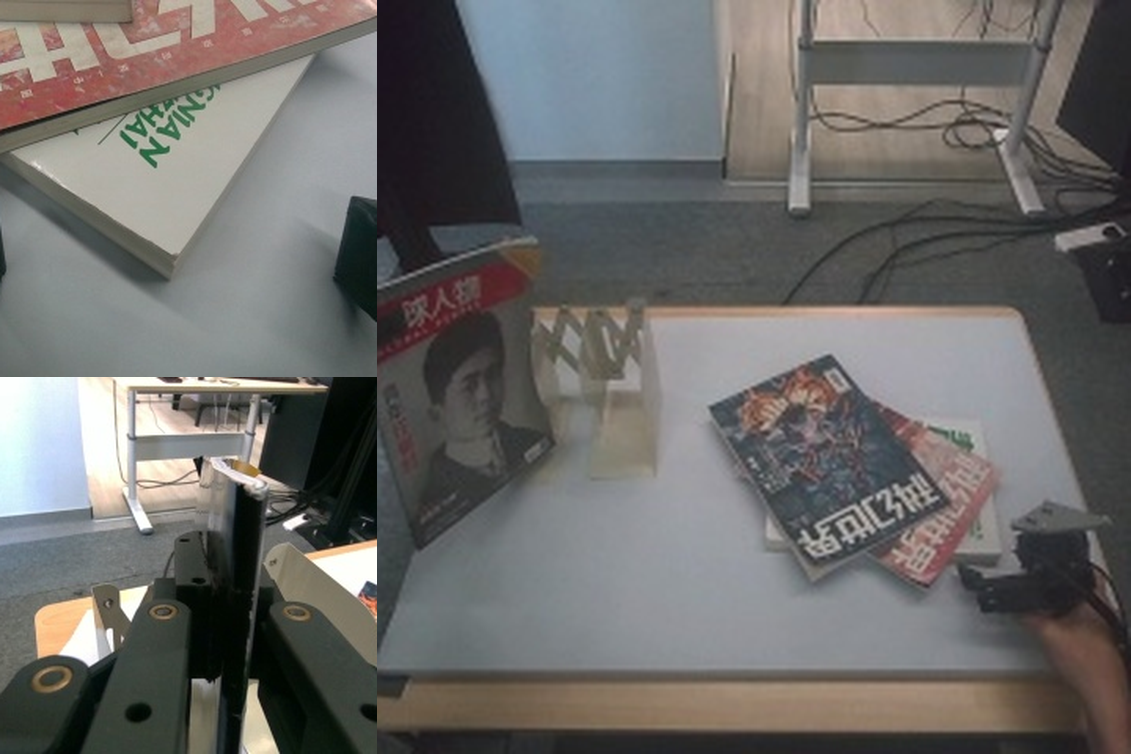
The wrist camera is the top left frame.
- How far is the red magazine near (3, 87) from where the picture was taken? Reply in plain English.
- 8.5 cm from the camera.
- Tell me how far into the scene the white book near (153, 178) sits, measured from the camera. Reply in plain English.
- 8.4 cm or so.
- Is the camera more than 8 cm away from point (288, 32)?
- Yes
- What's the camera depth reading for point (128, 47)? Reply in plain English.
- Looks like 9.8 cm.
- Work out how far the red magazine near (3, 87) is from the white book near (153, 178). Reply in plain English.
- About 4.8 cm, straight-line.
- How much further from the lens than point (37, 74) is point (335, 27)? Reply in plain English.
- Point (335, 27) is farther by 2.1 cm.
